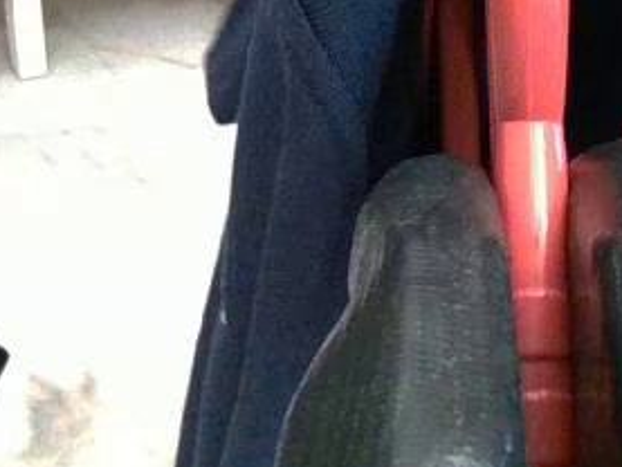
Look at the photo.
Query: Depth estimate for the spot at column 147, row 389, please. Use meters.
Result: 1.036
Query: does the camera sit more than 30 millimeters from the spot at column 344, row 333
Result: yep
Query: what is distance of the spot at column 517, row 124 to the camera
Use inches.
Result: 3.7
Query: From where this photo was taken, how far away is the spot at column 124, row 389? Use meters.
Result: 1.034
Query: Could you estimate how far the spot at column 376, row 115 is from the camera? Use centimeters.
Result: 12.2
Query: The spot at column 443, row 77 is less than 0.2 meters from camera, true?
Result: yep
